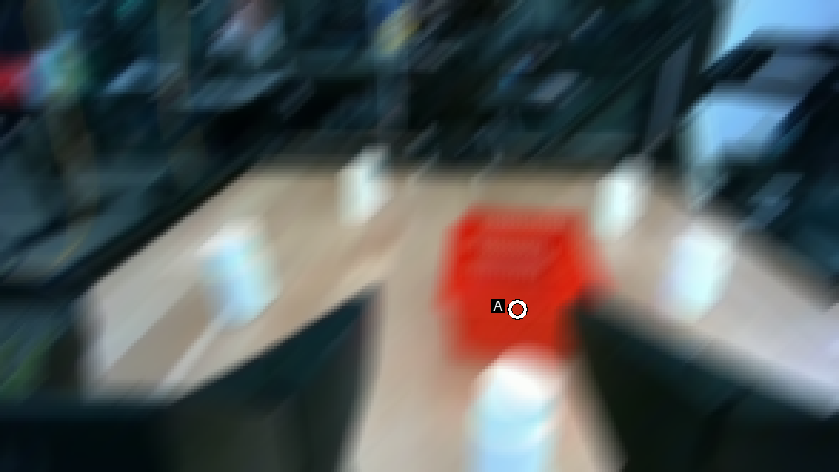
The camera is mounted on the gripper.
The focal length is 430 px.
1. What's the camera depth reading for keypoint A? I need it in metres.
0.304 m.
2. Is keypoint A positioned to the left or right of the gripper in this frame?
Right.
